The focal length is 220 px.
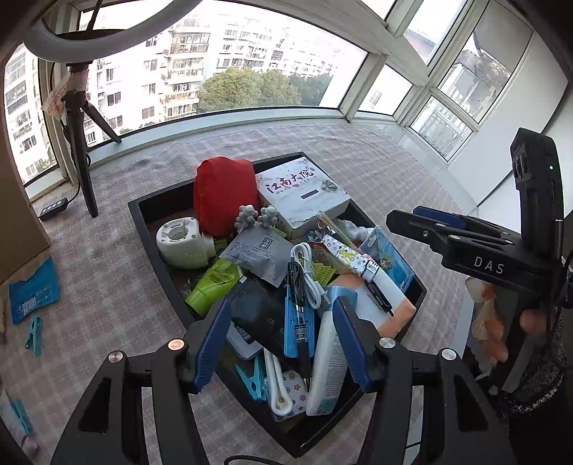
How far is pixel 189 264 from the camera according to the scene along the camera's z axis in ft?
0.762

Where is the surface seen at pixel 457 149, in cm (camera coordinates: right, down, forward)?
(110.1, -59.2, 97.8)

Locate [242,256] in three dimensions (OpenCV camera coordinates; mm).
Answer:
(-42, 14, 227)

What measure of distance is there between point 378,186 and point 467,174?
103.1 centimetres

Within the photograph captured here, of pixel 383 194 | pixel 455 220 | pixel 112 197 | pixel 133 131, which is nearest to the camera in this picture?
pixel 455 220

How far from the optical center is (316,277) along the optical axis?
24.1 centimetres

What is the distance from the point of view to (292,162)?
0.361 m

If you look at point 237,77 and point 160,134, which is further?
point 237,77

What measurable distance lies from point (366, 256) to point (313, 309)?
0.115 meters

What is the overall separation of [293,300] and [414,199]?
57.1 cm

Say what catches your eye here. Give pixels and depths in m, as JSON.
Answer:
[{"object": "tray", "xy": [150, 222], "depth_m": 0.267}, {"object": "pen", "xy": [299, 315], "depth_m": 0.208}]

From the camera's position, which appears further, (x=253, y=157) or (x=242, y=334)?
(x=253, y=157)

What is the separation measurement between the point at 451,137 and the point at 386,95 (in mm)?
538

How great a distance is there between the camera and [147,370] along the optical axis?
2.42 inches

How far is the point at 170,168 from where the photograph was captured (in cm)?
33.6

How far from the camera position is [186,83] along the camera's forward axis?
0.332 metres

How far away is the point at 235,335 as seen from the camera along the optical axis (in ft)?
0.700

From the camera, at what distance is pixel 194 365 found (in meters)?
0.066
